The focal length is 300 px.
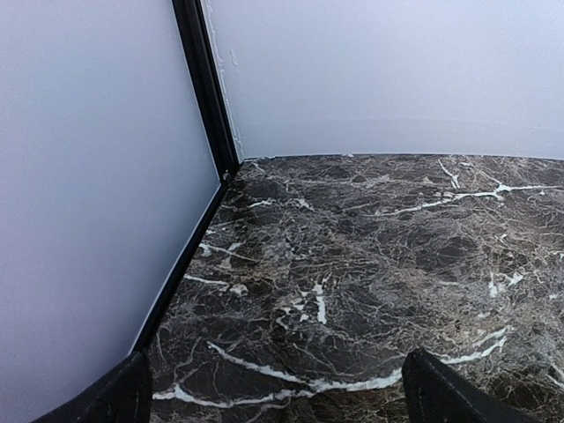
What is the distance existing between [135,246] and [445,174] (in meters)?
0.37

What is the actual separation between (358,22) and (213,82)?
8.59 inches

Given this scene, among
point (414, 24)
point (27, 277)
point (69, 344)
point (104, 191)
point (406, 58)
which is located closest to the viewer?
point (27, 277)

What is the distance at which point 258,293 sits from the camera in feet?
0.82

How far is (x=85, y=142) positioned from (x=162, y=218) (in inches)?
5.29

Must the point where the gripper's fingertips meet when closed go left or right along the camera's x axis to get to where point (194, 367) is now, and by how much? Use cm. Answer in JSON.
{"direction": "left", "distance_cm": 6.2}

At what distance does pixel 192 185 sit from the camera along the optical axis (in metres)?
0.40

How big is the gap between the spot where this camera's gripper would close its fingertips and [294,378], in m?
0.11

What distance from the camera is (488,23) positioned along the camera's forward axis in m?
0.28

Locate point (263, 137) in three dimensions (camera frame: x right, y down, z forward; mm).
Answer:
(-17, -118, 463)

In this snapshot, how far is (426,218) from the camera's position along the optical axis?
0.937ft

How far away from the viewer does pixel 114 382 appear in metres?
0.07

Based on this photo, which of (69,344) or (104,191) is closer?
(69,344)

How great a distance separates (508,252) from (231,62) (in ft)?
1.38

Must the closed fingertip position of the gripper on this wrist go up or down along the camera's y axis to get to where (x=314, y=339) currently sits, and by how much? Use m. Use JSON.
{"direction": "down", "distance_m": 0.038}

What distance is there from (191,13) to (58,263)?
0.35 meters

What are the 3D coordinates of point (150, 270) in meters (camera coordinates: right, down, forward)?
(-0.133, 0.063, 0.302)

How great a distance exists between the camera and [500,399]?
5.23 inches

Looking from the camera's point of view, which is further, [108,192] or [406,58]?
[406,58]

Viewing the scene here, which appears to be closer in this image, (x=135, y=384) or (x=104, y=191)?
(x=135, y=384)

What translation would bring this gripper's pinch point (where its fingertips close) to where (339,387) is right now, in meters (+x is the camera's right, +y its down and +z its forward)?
(0.040, 0.061, 0.080)

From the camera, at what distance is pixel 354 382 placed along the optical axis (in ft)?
0.57

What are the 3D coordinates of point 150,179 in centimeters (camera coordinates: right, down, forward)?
(-13.6, -3.6, 31.1)

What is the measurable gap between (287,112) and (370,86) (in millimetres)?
127

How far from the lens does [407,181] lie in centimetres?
34.3

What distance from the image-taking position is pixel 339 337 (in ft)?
0.67

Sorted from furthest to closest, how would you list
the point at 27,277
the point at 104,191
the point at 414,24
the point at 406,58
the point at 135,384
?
the point at 406,58 > the point at 414,24 > the point at 104,191 > the point at 27,277 > the point at 135,384
